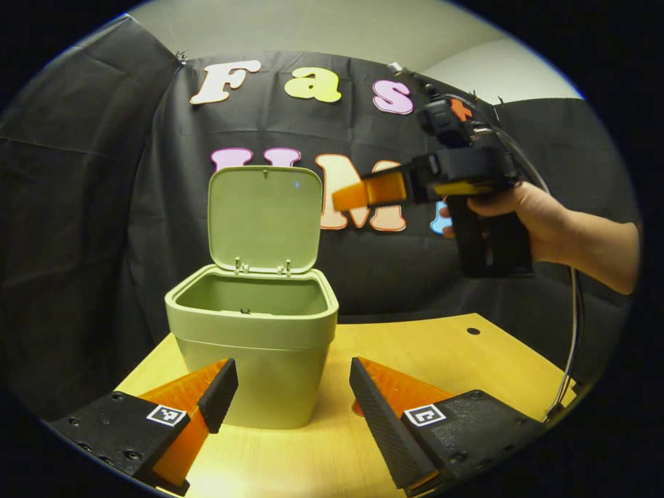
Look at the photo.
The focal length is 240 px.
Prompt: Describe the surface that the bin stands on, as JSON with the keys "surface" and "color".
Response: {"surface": "table", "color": "light yellowish wood"}

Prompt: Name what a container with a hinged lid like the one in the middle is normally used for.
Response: Holding trash

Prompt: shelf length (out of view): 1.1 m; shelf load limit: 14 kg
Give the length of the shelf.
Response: The shelf is 1.1 m long.

Prompt: Can you tell me whether the point at [259, 167] or the point at [274, 383] is closer to the camera?
Response: Going with the point at [274, 383].

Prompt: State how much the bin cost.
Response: Can't tell from the photo.

Prompt: Check whether the distance from the camera to the point at [376, 126] exceeds 0.55 m. Answer yes or no.
Response: Yes.

Prompt: The table at [456, 364] is it farther from camera than the point at [345, 116]? Answer yes or no.
Response: No.

